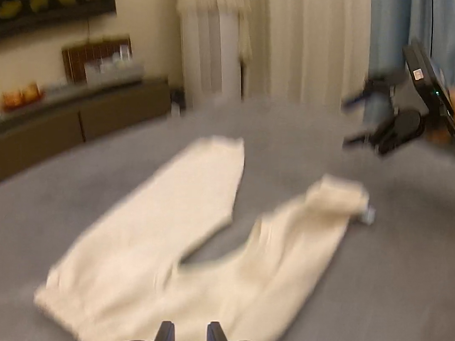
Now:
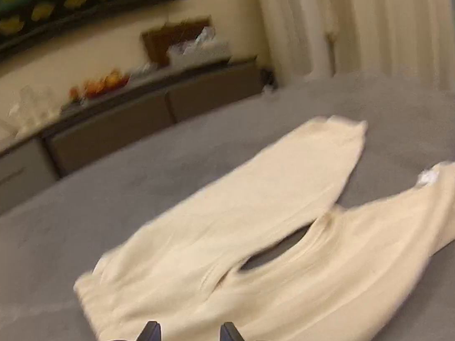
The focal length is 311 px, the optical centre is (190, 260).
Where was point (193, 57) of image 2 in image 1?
[109, 74]
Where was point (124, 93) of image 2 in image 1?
[40, 108]
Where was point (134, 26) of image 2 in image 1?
[56, 41]
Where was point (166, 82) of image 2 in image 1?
[80, 98]
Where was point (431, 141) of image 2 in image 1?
[316, 160]
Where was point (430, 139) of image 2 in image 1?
[315, 159]
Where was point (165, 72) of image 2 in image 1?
[80, 89]
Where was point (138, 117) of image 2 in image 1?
[50, 133]
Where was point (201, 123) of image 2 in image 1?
[109, 144]
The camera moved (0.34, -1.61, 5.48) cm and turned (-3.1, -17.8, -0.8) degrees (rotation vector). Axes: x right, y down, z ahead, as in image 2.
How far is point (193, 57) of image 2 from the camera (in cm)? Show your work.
In image 1: (109, 74)
Lens distortion: too large to triangulate
Estimated depth ≈ 121.9 cm
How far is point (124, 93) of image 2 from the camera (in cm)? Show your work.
In image 1: (40, 108)
Lens distortion: too large to triangulate
Estimated depth ≈ 118.3 cm
